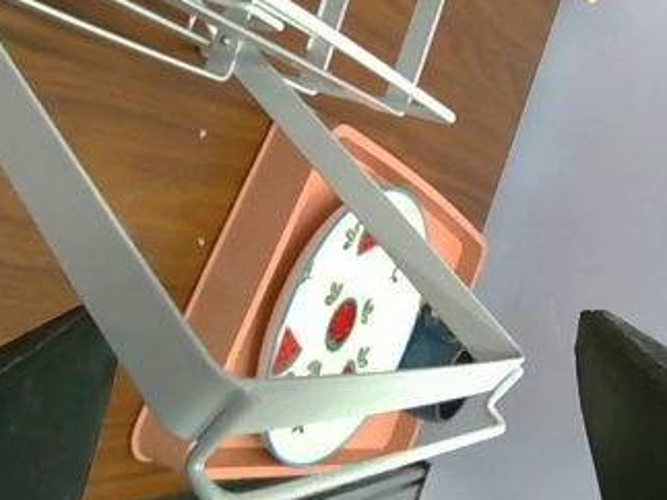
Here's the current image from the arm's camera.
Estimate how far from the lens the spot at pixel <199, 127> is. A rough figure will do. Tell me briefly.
Looks like 44 centimeters.
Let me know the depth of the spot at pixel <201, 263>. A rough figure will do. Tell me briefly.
Somewhere near 48 centimeters.
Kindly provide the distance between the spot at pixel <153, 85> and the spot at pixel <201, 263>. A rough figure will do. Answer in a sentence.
The distance is about 12 centimeters.
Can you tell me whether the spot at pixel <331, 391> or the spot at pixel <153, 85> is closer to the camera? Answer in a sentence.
The closer one is the spot at pixel <331, 391>.
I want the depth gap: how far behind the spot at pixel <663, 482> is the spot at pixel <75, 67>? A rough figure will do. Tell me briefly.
About 26 centimeters further away.
